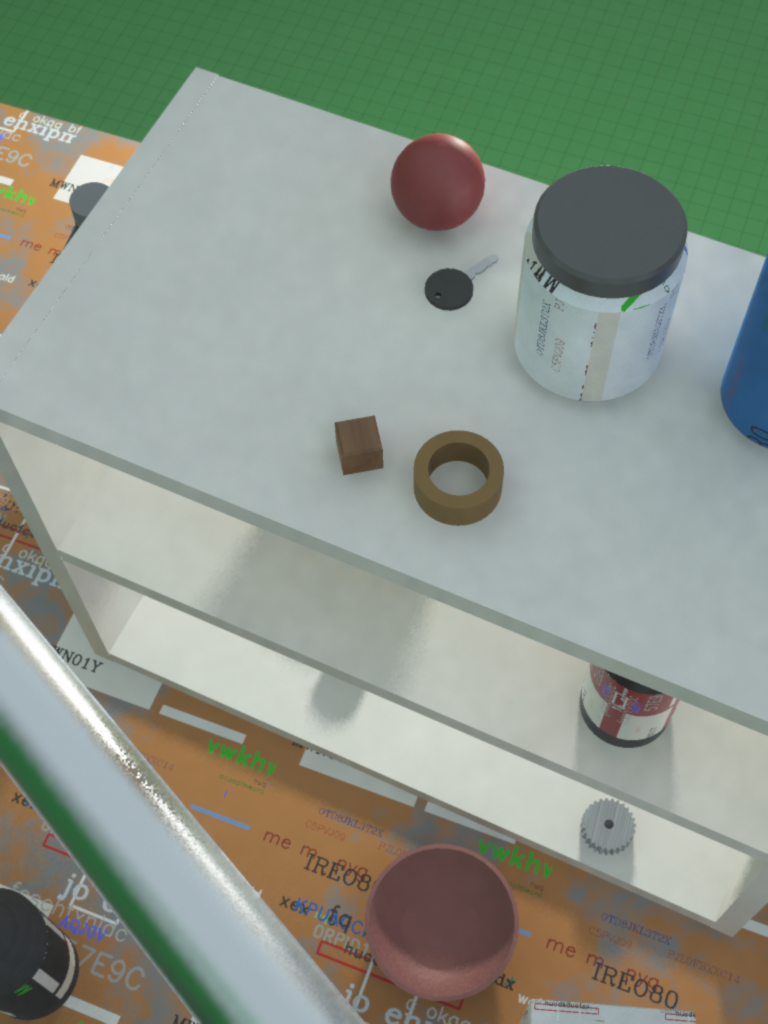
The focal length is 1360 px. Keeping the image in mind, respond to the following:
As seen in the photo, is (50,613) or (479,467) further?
(50,613)

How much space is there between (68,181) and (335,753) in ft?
2.113

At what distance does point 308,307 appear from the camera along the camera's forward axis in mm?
781

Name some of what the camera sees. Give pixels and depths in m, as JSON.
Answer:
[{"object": "gear", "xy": [611, 818], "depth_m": 0.983}, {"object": "bowl", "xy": [441, 922], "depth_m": 0.974}]

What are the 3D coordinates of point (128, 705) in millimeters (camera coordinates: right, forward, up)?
(-199, 1062, -151)

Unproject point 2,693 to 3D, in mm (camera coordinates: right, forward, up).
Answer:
(-174, 622, -83)

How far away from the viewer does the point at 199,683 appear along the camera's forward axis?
1052 millimetres

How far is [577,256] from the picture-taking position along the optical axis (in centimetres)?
66.3

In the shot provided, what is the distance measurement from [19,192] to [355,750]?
65.8cm

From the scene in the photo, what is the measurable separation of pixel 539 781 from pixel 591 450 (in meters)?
0.363

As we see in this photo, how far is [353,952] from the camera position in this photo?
3.180 feet

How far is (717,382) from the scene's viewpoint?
0.752 metres

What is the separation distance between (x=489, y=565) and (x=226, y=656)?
41.2 centimetres

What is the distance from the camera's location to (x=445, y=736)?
3.374 ft

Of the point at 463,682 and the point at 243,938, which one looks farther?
the point at 463,682

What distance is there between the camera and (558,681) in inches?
33.80

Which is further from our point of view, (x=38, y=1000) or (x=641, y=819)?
(x=641, y=819)

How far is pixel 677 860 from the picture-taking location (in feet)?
3.218
